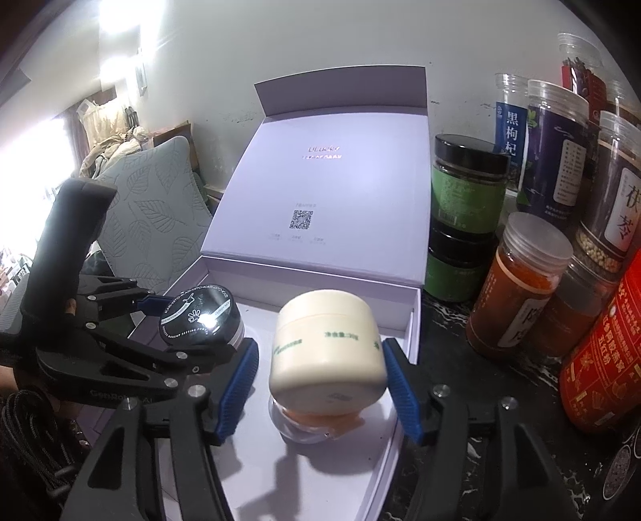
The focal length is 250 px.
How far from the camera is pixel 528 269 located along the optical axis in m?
0.123

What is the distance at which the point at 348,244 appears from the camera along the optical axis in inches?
7.93

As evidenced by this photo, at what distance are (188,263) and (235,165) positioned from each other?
357 mm

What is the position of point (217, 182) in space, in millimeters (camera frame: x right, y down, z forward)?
(-409, -382, 886)

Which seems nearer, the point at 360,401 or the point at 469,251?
the point at 360,401

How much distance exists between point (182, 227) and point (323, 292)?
78.5 centimetres

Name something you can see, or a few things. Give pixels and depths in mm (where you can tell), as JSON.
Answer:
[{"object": "black jar", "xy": [200, 315], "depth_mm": 170}, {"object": "leaf-patterned cushion", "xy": [148, 217], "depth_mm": 638}, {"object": "cream-lidded jar", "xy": [327, 341], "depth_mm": 87}, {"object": "red canister", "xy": [605, 353]}]

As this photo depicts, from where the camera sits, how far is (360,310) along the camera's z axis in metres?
0.104

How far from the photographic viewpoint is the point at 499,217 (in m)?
0.170

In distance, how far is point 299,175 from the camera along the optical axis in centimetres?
24.0

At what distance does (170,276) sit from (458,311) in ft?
2.565

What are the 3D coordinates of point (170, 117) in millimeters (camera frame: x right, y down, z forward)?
(-794, -859, 934)

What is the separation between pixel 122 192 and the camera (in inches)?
22.40

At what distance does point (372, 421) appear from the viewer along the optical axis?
0.158 metres

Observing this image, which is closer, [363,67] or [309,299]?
[309,299]

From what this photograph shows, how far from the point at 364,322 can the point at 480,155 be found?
0.156 metres

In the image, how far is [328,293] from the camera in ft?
0.347

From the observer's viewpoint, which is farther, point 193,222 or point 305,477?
point 193,222
